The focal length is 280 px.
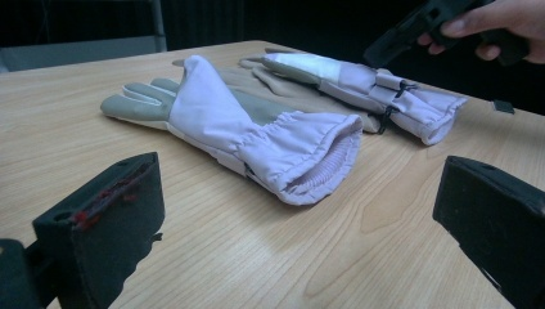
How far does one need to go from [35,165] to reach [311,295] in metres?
0.22

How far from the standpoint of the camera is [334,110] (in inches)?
12.31

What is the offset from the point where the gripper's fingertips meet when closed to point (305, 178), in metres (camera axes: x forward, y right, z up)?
(0.074, 0.012, -0.008)

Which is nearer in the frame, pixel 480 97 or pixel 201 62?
pixel 201 62

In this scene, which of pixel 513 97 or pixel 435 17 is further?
pixel 513 97

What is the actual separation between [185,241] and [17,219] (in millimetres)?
103

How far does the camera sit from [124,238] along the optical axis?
2.72 inches

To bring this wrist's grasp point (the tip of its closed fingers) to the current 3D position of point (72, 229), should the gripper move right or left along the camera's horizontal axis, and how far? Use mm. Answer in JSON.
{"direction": "left", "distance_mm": 48}

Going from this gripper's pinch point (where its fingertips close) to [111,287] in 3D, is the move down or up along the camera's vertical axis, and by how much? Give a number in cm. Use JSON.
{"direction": "down", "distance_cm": 2.3}

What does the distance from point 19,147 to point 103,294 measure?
241mm

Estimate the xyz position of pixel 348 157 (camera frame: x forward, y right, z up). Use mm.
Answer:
(220, 60, -2)

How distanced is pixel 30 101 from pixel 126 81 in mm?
107

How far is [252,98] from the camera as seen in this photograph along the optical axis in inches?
11.36

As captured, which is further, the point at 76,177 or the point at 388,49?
the point at 388,49

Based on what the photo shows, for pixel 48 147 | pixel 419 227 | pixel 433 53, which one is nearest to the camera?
pixel 419 227

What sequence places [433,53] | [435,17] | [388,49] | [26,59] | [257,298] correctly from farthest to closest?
1. [26,59]
2. [433,53]
3. [388,49]
4. [435,17]
5. [257,298]

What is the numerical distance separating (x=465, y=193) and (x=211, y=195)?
155 mm

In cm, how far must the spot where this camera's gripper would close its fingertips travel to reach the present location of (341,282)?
7.2

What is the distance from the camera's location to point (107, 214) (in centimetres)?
6.2

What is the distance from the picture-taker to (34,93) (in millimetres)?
322

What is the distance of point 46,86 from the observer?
13.45 inches

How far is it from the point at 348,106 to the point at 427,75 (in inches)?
11.18

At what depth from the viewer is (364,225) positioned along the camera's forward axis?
18.1 centimetres

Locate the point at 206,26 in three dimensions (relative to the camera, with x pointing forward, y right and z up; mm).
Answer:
(942, -225, 435)

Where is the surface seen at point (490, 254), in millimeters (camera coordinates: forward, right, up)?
(68, 53, -24)

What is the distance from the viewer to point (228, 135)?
0.672 feet

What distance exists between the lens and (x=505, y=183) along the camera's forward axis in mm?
66
